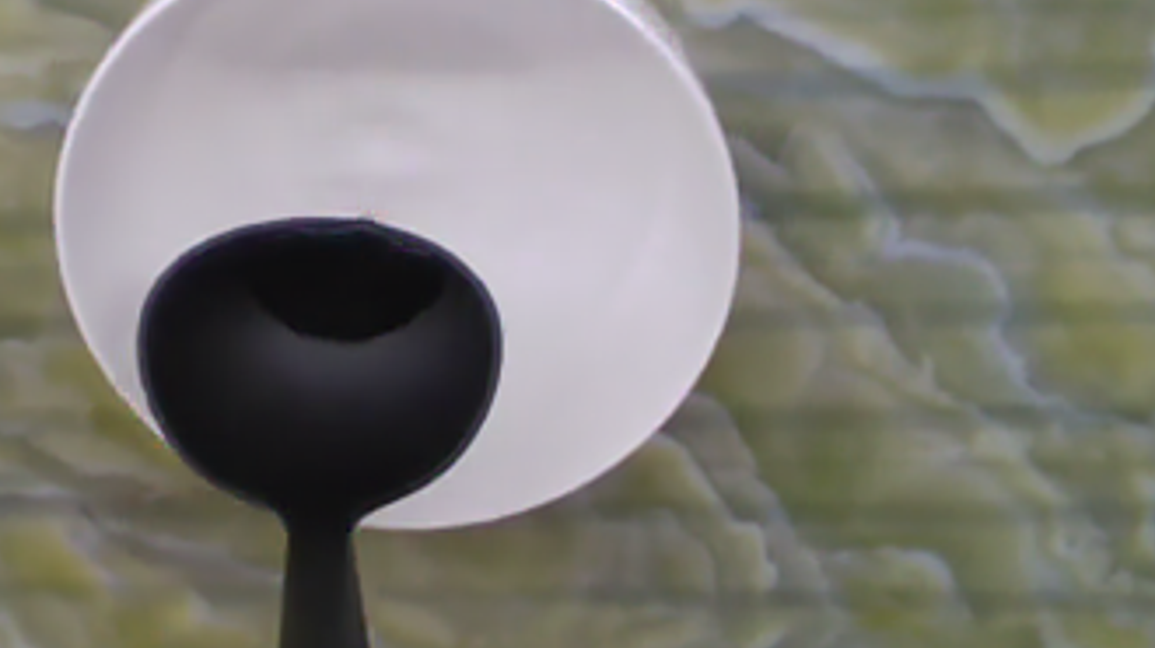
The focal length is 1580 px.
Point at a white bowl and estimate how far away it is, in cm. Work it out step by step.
Location: (390, 64)
Edge pixels: (104, 66), (713, 342)
Span in the image = √((713 - 104)² + (342 - 66)²) = 669 px
Actual span ≈ 17.9 cm
Depth = focal length · actual span / span in the image = 1580 · 17.9 / 669 = 42.3 cm
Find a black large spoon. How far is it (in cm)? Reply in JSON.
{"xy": [320, 334], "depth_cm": 32.0}
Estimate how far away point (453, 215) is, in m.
0.490
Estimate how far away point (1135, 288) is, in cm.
49.9
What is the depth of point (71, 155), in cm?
41.8
